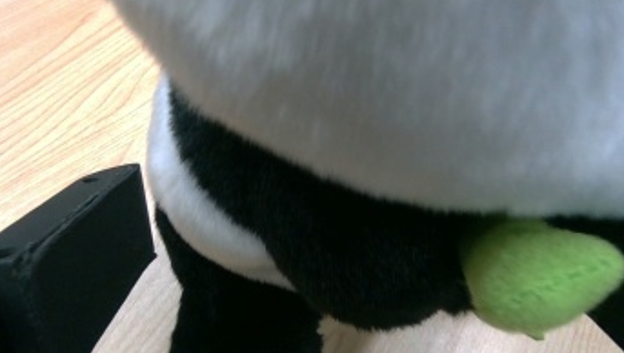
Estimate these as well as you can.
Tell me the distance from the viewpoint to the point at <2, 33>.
23.0 cm or so.
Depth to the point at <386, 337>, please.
Close to 15.7 cm.
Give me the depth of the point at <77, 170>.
18.5 cm or so.
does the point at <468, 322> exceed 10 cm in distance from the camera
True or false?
True
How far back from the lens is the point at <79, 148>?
I'd estimate 19.1 cm.
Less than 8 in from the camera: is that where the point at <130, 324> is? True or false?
True
